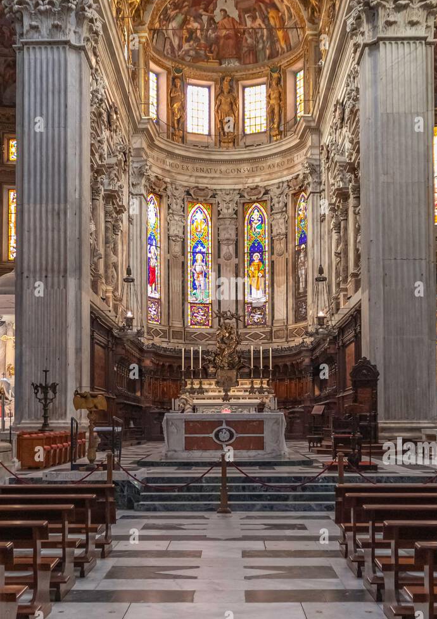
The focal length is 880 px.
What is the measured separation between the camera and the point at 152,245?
40.4 m

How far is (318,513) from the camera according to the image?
1337 centimetres

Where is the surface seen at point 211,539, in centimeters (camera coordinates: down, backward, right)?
(279, -1068, -9)

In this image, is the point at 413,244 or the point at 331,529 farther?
the point at 413,244

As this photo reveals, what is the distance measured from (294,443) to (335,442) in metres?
11.2

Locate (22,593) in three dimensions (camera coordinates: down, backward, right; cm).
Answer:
(193, -598, -133)

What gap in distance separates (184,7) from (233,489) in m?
30.8

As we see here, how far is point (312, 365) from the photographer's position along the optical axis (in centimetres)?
3524

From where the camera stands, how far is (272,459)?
18.3m

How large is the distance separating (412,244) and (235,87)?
23.1 meters

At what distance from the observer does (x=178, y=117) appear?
4138cm

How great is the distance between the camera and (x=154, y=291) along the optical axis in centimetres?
4021

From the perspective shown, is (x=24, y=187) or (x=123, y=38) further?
(x=123, y=38)

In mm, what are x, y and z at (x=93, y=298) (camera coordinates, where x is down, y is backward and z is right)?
(-310, -24114, -3411)

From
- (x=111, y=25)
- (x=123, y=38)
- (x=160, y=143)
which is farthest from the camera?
(x=160, y=143)

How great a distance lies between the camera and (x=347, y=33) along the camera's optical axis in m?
25.7

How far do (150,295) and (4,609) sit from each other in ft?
113

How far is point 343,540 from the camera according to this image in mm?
9565

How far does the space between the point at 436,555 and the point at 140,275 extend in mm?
32223

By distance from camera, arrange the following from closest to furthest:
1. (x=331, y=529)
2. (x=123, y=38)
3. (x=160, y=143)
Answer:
(x=331, y=529) → (x=123, y=38) → (x=160, y=143)

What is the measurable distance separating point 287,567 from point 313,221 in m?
28.6

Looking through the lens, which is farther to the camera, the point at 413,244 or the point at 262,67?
the point at 262,67

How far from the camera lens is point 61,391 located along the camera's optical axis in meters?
20.9
